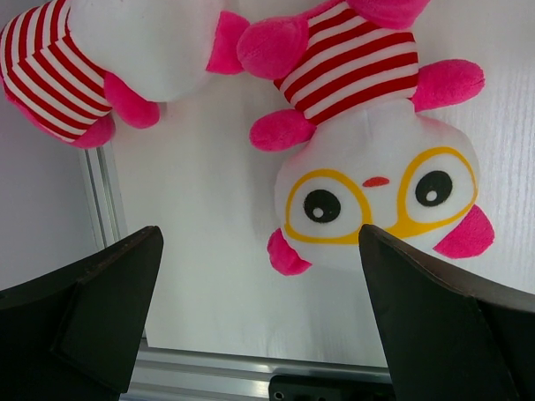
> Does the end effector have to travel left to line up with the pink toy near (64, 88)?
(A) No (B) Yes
B
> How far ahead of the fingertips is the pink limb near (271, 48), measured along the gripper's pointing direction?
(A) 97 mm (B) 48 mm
A
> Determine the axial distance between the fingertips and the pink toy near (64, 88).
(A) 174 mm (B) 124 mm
B
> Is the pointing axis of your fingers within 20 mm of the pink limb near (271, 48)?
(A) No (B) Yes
A
